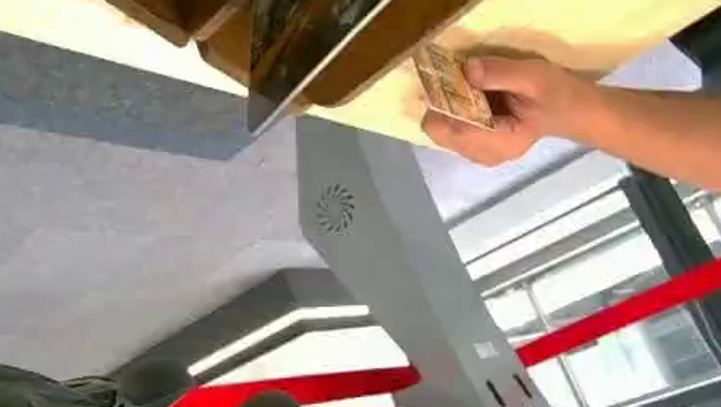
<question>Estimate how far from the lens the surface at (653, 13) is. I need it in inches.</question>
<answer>Roughly 20.2 inches.</answer>
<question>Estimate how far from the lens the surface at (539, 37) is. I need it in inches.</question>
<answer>Roughly 19.1 inches.</answer>
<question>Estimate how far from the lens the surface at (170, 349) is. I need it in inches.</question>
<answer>Roughly 147.2 inches.</answer>
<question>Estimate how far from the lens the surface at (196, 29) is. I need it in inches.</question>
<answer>Roughly 5.8 inches.</answer>
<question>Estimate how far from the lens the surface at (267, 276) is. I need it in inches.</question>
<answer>Roughly 133.9 inches.</answer>
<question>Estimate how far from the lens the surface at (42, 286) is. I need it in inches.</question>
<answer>Roughly 99.4 inches.</answer>
